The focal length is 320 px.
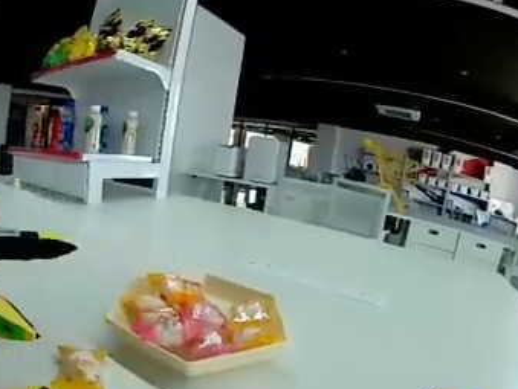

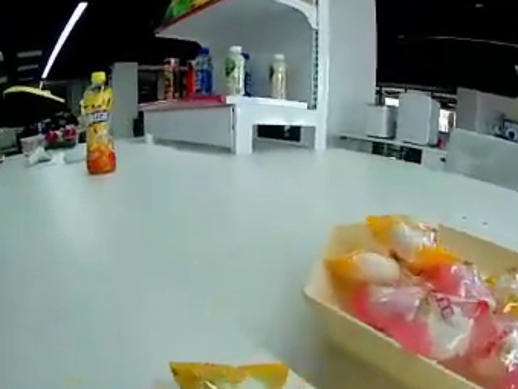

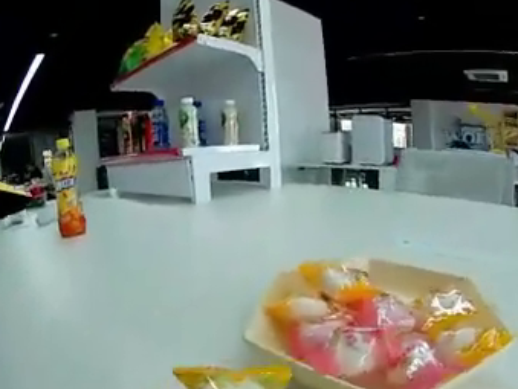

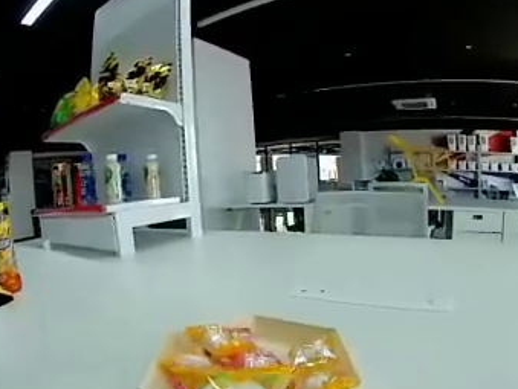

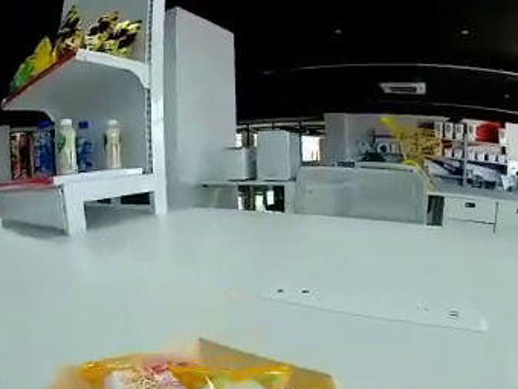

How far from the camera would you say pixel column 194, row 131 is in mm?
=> 2983mm
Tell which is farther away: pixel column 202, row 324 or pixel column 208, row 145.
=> Pixel column 208, row 145
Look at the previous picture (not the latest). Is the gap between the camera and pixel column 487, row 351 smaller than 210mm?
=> Nope
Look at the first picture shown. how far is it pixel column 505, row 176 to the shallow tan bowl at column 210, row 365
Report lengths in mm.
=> 7412mm
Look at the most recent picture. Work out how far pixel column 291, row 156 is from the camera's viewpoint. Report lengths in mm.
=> 2513mm
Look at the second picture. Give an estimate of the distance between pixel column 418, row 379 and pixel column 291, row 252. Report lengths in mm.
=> 179mm
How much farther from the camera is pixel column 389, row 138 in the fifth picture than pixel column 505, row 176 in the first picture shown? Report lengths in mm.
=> 1444mm
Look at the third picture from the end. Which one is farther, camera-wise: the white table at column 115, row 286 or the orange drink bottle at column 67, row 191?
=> The orange drink bottle
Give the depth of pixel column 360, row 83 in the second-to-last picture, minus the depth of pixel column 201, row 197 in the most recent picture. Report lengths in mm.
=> 1917mm
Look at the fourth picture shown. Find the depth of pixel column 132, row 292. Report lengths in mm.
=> 602mm
